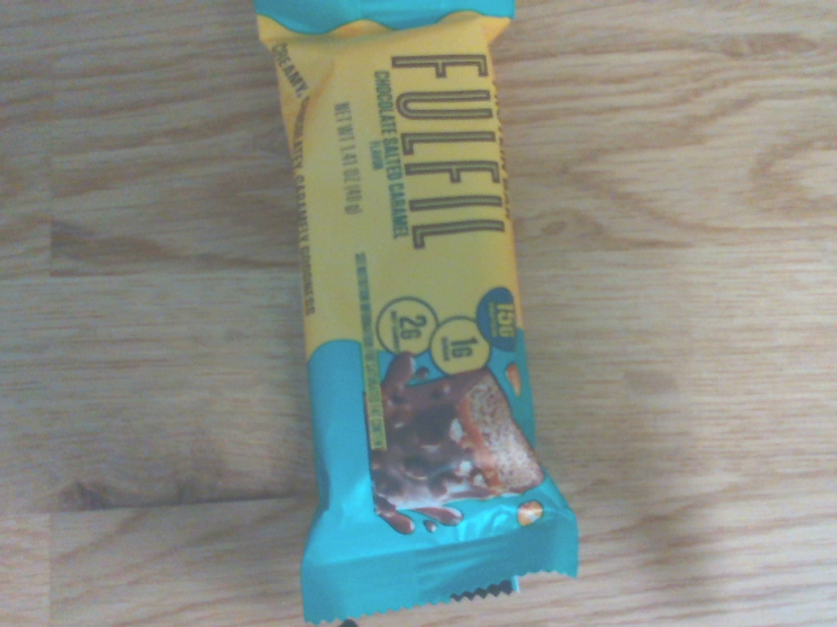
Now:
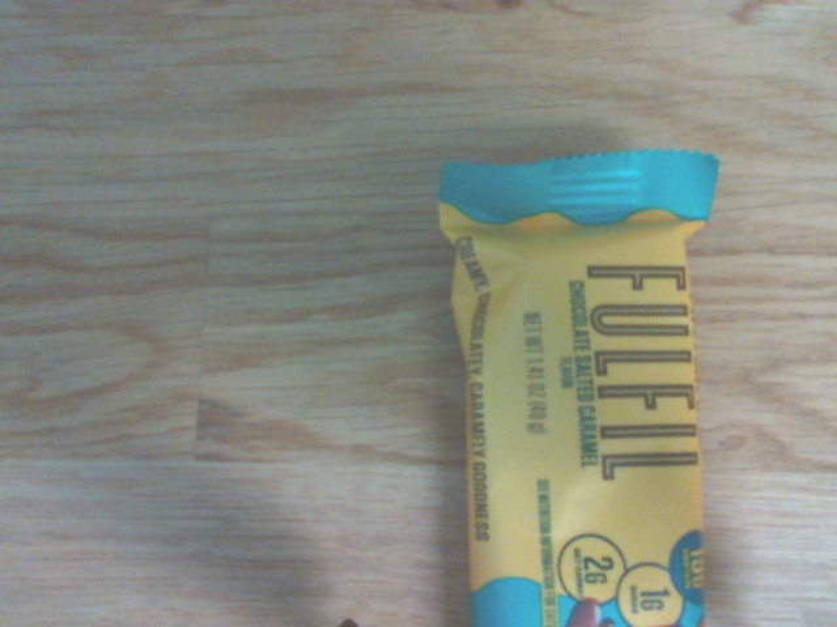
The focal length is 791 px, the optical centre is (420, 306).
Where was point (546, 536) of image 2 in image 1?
[365, 302]
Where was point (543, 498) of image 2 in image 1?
[361, 270]
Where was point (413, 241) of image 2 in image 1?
[247, 64]
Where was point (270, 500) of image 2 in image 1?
[124, 309]
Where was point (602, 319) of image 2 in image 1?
[407, 105]
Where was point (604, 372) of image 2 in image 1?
[411, 152]
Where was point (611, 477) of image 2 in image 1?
[421, 245]
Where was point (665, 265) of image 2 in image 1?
[465, 53]
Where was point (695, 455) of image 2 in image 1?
[501, 223]
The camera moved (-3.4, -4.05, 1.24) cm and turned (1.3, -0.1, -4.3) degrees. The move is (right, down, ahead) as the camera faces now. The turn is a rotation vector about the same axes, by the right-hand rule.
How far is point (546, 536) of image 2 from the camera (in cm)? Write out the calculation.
Match in image 1: (365, 302)
Lens distortion: small
With the camera's turn undone = (365, 302) rotated by (-1.3, 0.1, 4.3) degrees = (366, 316)
Parallax in y = 316 - 536 = -220 px
Pixels from centre = 316 - 306 = 10 px
Depth = (focal length * move down - pixels from centre * move ahead) / parallax = (791 * (-4.05) - 10 * 1.24) / (-220) = (-3203.55 - 12.4) / (-220) = -3215.95 / (-220) = 14.6 cm
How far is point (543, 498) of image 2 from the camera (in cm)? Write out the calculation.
Match in image 1: (361, 270)
Lens distortion: small
With the camera's turn undone = (361, 270) rotated by (-1.3, 0.1, 4.3) degrees = (365, 284)
Parallax in y = 284 - 498 = -214 px
Pixels from centre = 284 - 306 = -22 px
Depth = (focal length * move down - pixels from centre * move ahead) / parallax = (791 * (-4.05) - (-22) * 1.24) / (-214) = (-3203.55 - (-27.28)) / (-214) = -3176.27 / (-214) = 14.8 cm
